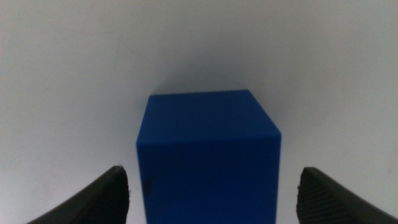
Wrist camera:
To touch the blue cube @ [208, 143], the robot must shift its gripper 2 millimeters to the left, 30 millimeters up and 17 millimeters back.
